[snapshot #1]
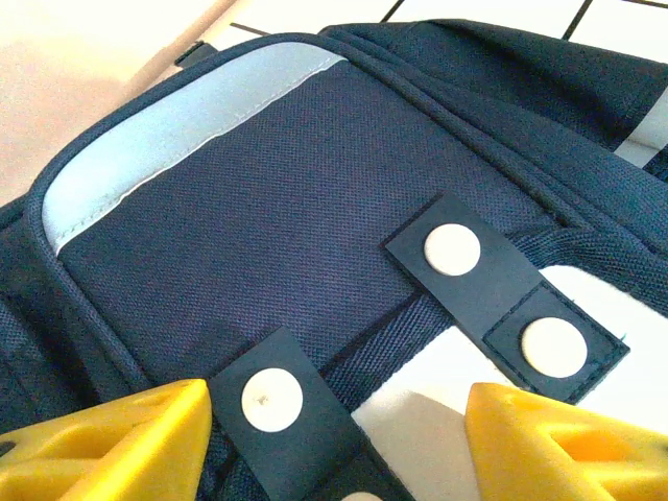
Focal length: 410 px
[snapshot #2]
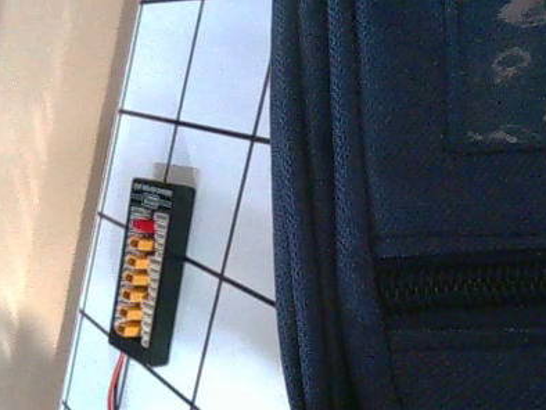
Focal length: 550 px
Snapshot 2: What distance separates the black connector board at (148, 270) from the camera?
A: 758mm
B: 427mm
B: 427mm

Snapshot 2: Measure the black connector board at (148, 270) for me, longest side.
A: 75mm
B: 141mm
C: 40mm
B: 141mm

